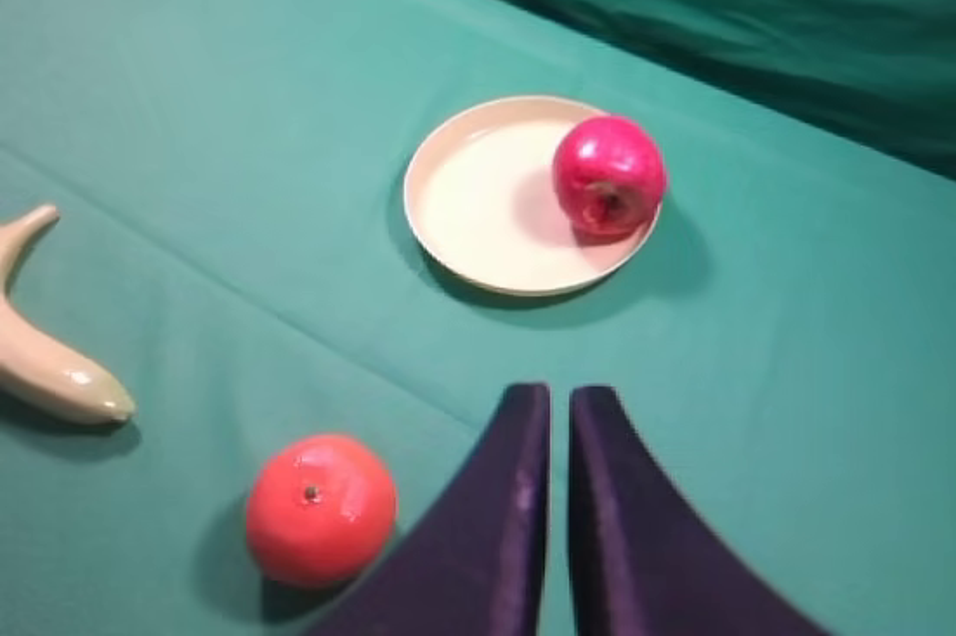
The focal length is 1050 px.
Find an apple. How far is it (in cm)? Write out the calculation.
Location: (608, 167)
Endpoints: (581, 122), (634, 227)
Span in pixels = √((634 - 581)² + (227 - 122)²) = 118 px
Physical span ≈ 7.7 cm
Distance from the camera = focal length × physical span / span in pixels = 1050 × 7.7 / 118 = 68.5 cm
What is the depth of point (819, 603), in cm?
55.0
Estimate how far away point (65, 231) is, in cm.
69.5
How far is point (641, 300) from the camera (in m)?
0.68
